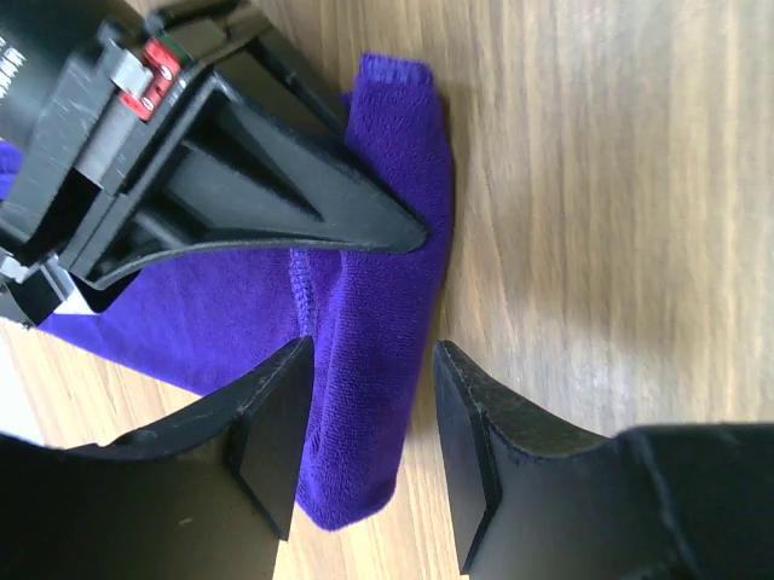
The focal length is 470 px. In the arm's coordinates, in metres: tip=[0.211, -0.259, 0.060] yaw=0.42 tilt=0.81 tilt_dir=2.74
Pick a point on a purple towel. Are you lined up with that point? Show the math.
Purple towel: at (200, 317)
Spot straight below the gripper: (409, 326)
Offset right in the image ≈ -0.154 m
Offset up in the image ≈ -0.035 m
Image right, in the arm's axes = (cos(yaw), sin(yaw)) = (cos(0.42), sin(0.42)) = (0.913, 0.408)
Image up, in the arm's axes = (-sin(yaw), cos(yaw)) = (-0.408, 0.913)
Move = offset right × image right + offset up × image up = -0.154 × (0.913, 0.408) + (-0.035) × (-0.408, 0.913) = (-0.126, -0.095) m
New position = tip + move = (0.211, -0.259) + (-0.126, -0.095) = (0.085, -0.354) m
Length of the move = √((-0.126)² + (-0.095)²) = 0.158 m
Lined up (within 0.02 m)? 0.158 ≥ 0.02, so no
